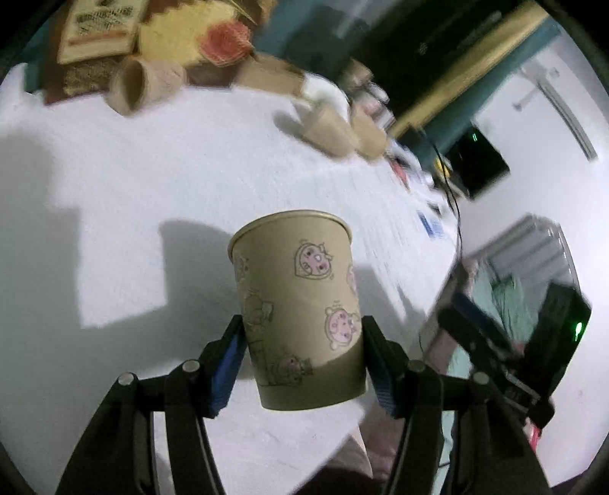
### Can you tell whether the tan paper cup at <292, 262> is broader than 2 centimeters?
yes

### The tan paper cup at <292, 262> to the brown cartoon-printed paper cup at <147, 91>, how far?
25.9 centimeters

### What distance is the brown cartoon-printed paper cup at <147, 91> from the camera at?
16.4 centimeters

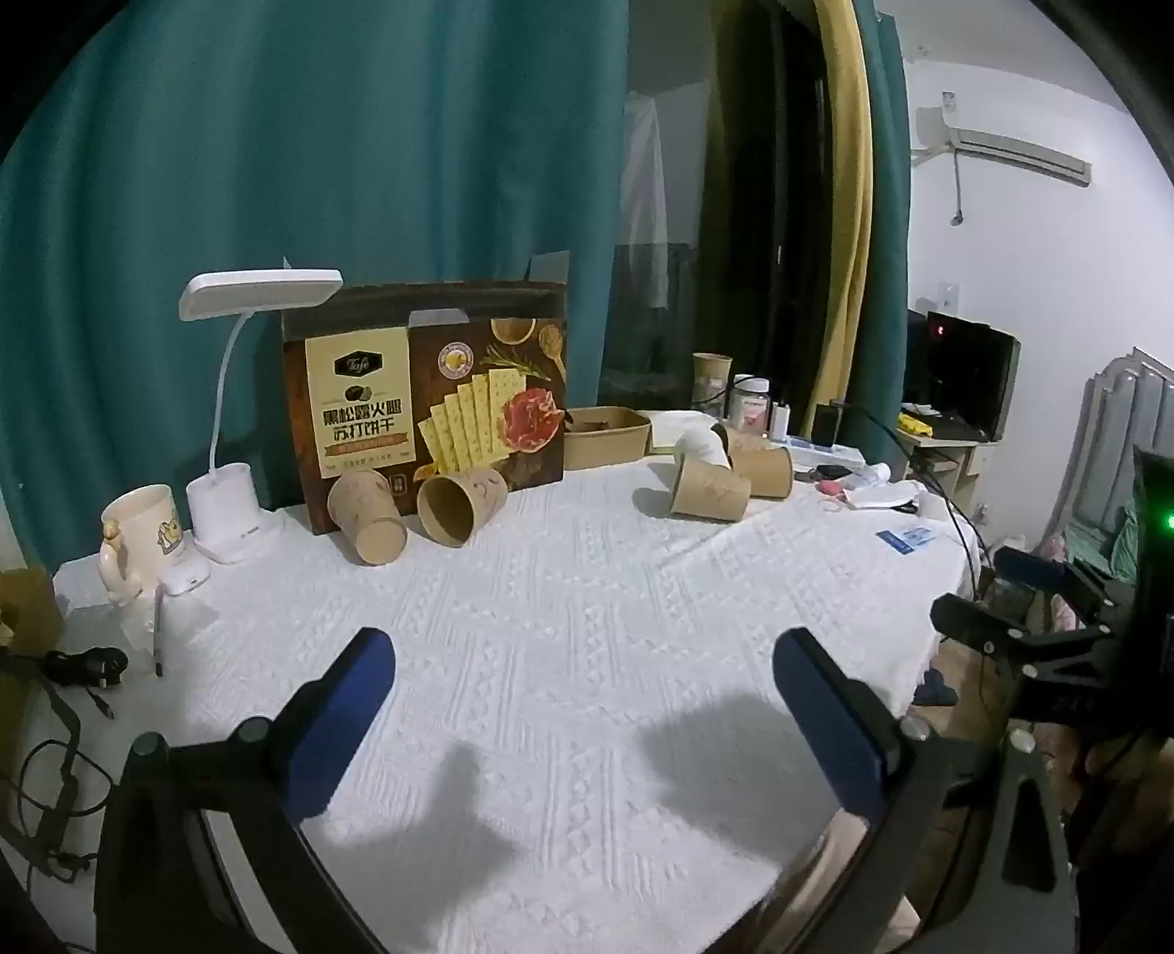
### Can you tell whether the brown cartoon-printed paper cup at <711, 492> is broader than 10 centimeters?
no

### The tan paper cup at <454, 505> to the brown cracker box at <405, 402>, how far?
12.5 centimeters

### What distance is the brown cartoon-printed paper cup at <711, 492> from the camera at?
49.6 centimeters

